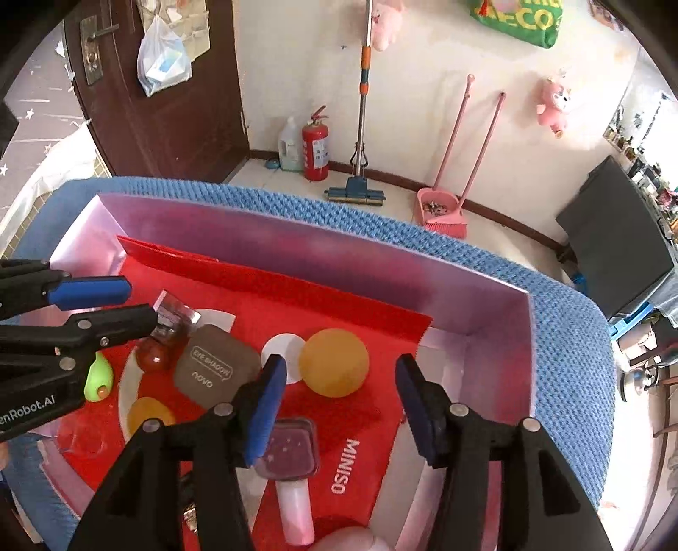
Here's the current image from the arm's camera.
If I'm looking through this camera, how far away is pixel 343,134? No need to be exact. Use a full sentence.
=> The photo places pixel 343,134 at a depth of 1078 mm.
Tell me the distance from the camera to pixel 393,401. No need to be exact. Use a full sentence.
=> The camera's distance to pixel 393,401 comes out to 139 mm.
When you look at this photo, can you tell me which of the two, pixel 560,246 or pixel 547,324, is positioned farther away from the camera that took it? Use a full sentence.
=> Between pixel 560,246 and pixel 547,324, the more distant from the lens is pixel 560,246.
